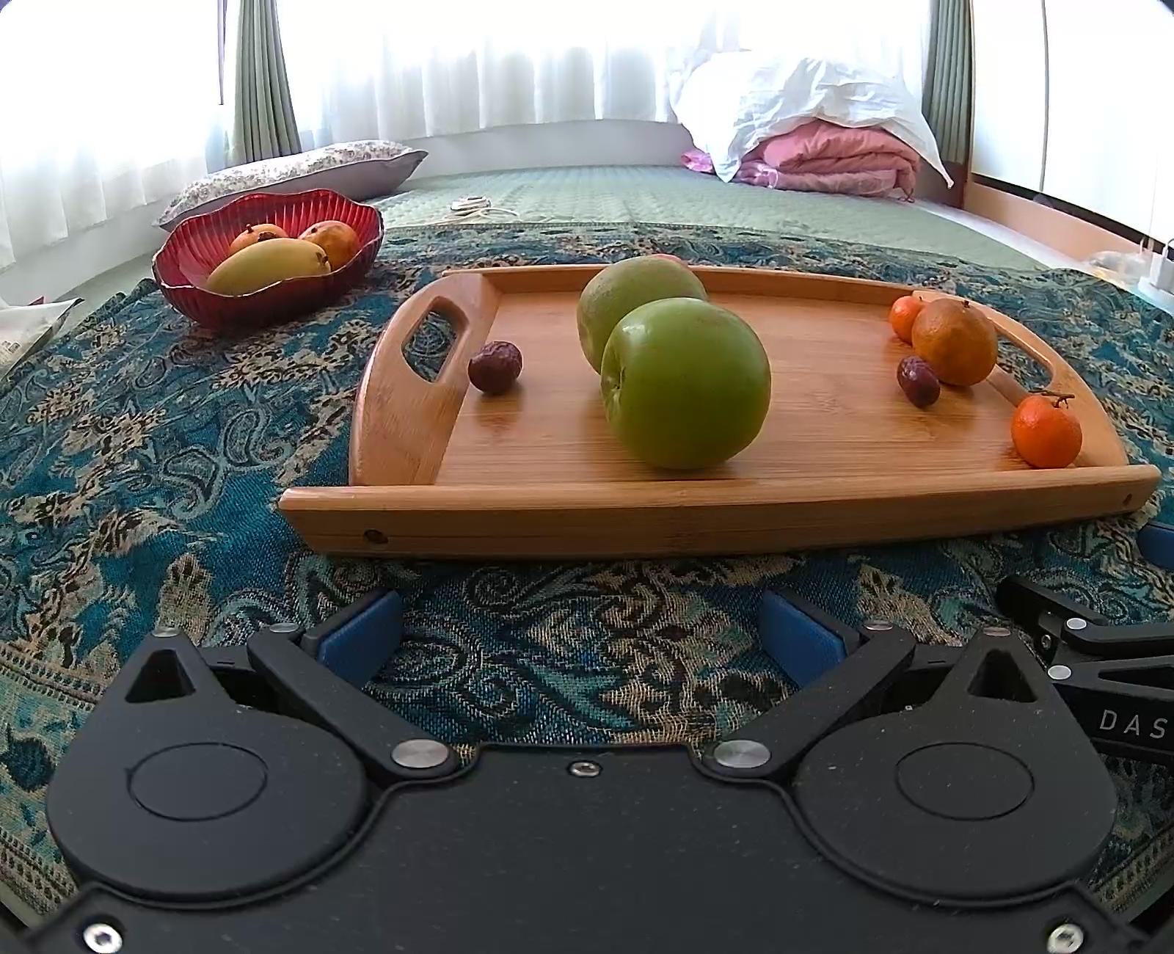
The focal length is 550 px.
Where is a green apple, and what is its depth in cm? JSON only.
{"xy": [687, 369], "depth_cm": 16.2}
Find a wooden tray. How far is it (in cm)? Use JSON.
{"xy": [438, 501], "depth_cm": 15.3}
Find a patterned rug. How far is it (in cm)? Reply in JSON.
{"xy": [152, 442], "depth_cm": 23.7}
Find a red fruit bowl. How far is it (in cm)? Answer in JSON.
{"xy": [193, 249], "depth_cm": 38.6}
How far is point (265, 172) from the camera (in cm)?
101.2
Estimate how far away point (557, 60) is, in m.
1.312
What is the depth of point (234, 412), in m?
0.255
